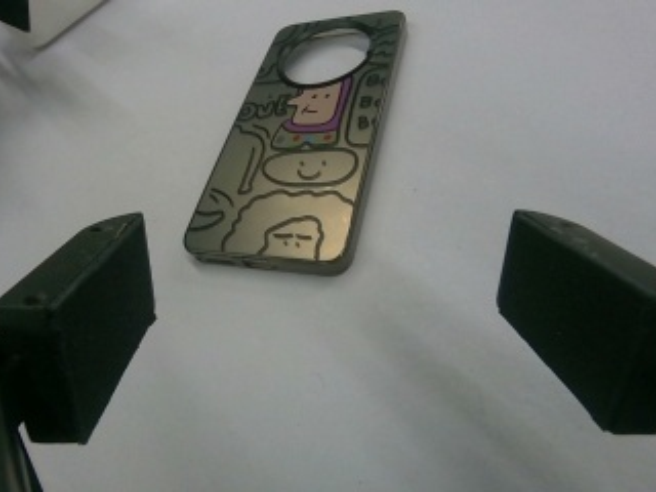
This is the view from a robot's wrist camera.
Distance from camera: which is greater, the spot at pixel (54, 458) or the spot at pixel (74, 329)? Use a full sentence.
Out of the spot at pixel (54, 458) and the spot at pixel (74, 329), the one further from the camera is the spot at pixel (54, 458).
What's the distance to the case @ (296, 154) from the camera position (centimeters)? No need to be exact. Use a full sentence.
The z-distance from the camera to the case @ (296, 154) is 21 cm.
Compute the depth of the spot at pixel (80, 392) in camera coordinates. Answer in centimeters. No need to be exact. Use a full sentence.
Along the camera's viewing axis, the spot at pixel (80, 392) is 7 cm out.
